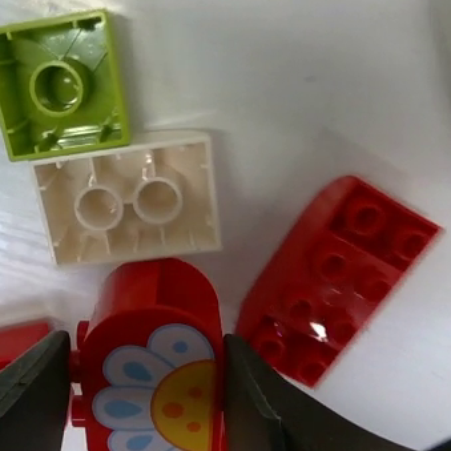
### If you subtract the horizontal image position of the red lego near column 357, row 240 from that of the green lego near column 52, row 69, measured from the left edge, is the result positive?
a) yes
b) no
b)

### Shifting the green lego near column 52, row 69 which way, right or left in the camera view, would widen the horizontal gap between it and the beige lego near column 137, row 202?
a) right
b) left
b)

### Tap the beige lego near column 137, row 202 on its side farthest from the red lego near column 357, row 240. Does it scoot left or right as the camera sees it?
a) right
b) left
a)

